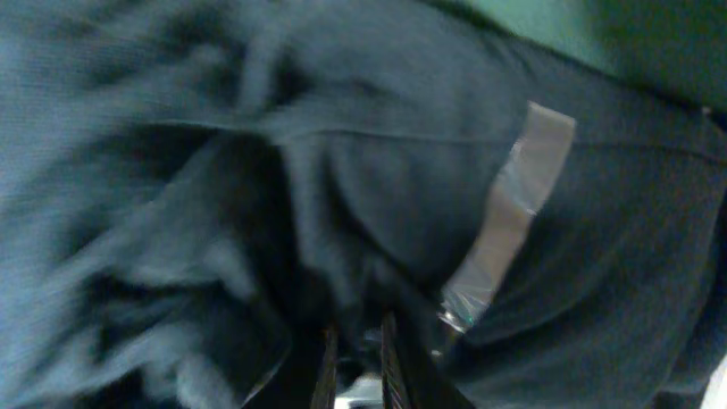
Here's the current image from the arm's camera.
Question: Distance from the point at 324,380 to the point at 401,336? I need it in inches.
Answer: ~0.7 inches

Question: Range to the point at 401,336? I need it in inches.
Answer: The depth is 3.0 inches.

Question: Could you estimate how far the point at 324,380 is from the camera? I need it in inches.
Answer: Maybe 2.6 inches.

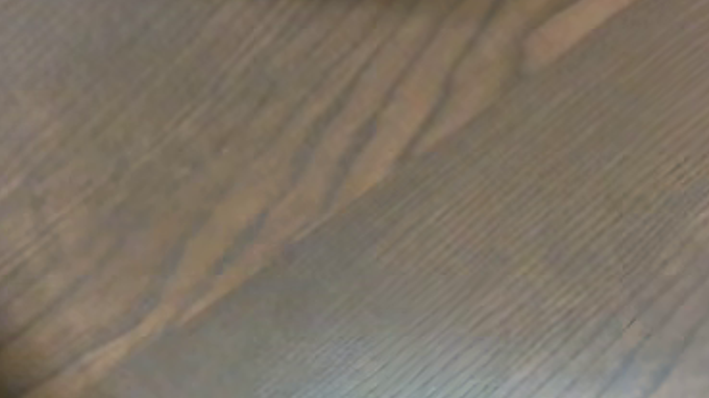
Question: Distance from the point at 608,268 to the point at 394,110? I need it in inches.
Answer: ~5.2 inches

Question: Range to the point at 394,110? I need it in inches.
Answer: The depth is 12.7 inches.

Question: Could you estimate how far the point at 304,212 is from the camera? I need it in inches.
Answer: Maybe 12.8 inches.

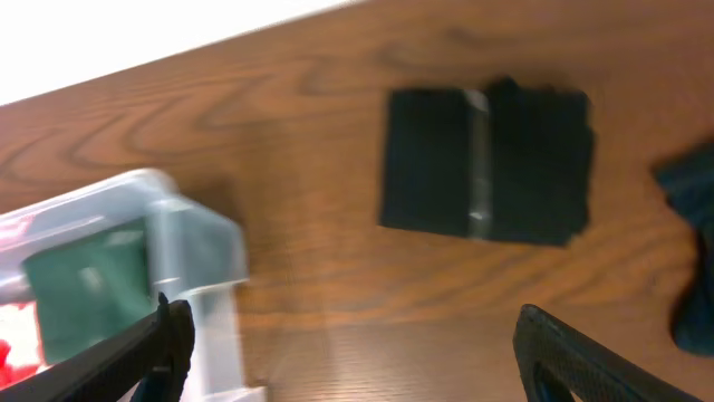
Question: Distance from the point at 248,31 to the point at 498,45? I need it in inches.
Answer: ~11.3 inches

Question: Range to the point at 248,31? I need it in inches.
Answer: The depth is 17.2 inches.

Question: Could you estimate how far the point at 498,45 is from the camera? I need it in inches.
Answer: Maybe 14.1 inches.

